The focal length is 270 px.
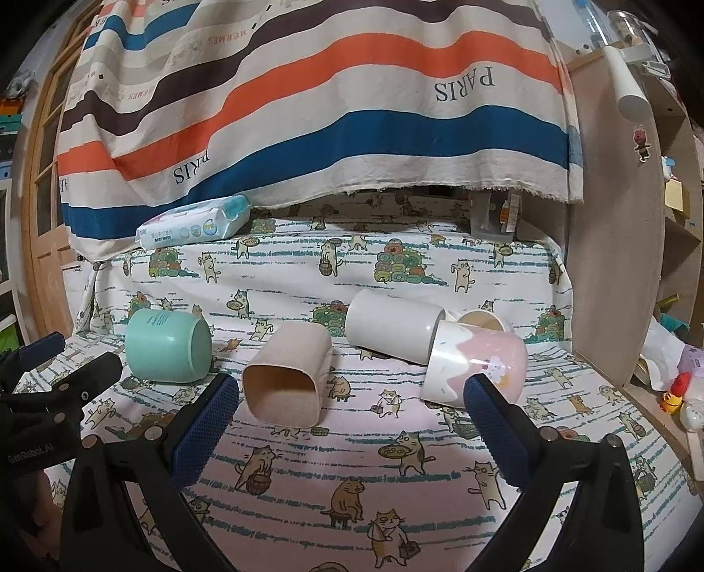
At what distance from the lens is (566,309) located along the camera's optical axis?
1.162 ft

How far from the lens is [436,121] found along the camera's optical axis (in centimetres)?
33.3

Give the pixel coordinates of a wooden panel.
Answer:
(616, 264)

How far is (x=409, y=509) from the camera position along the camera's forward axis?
0.139 metres

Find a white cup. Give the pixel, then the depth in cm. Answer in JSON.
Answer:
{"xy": [394, 328], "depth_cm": 31.5}

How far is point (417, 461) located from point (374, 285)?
251mm

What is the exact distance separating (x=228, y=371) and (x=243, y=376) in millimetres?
109

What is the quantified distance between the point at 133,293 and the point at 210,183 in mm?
266

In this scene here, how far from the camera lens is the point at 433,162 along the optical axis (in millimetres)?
356

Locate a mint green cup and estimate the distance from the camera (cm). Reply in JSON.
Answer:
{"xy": [169, 348], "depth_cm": 23.7}

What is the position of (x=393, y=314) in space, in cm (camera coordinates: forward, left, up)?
(31.9, -4.9, -2.1)

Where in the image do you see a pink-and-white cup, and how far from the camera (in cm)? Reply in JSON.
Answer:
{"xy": [475, 363], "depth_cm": 20.7}

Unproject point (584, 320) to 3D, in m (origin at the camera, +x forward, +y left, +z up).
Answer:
(0.311, -0.369, -0.038)

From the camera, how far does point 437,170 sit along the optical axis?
36.3cm

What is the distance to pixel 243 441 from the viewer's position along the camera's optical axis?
201mm

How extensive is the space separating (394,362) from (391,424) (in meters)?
0.111

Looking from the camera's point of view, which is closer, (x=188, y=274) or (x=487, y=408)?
(x=487, y=408)

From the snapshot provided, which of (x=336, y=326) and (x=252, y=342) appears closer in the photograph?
(x=252, y=342)

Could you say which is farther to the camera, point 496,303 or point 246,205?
point 246,205

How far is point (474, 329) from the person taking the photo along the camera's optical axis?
23.2 centimetres

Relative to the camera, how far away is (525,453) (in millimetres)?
56

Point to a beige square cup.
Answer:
(288,372)
